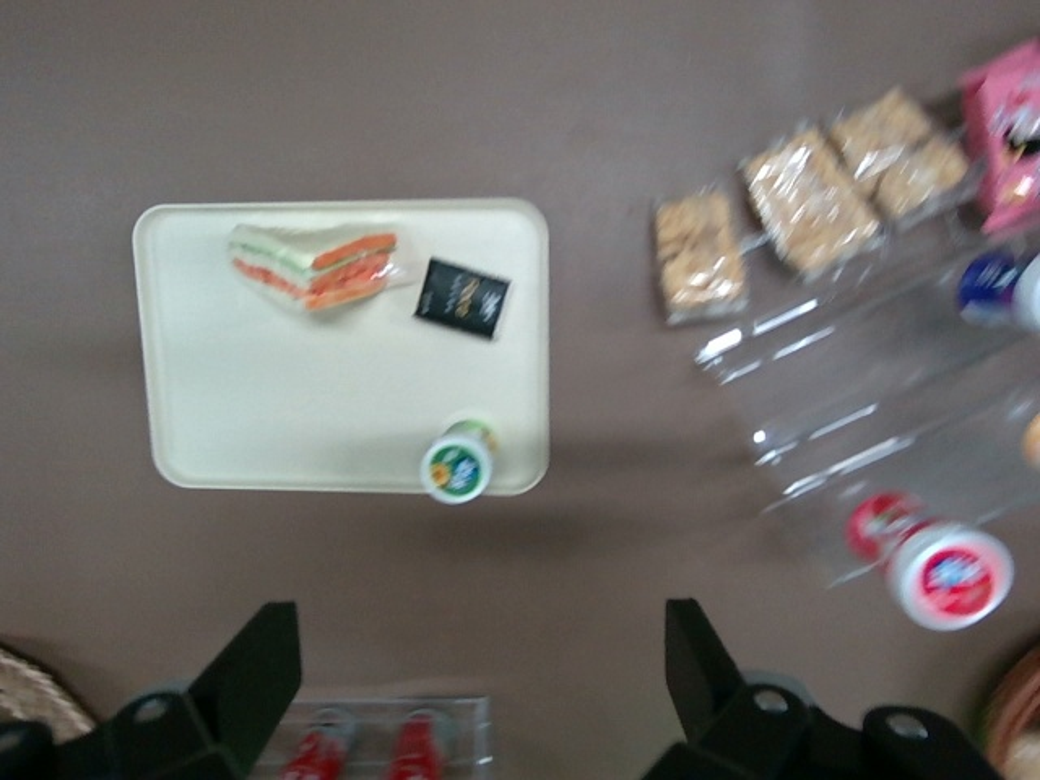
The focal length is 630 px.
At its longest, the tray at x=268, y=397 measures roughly 15.1 inches.
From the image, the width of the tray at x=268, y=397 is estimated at 10.5 inches.
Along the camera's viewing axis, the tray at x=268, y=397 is 23.4 inches out.
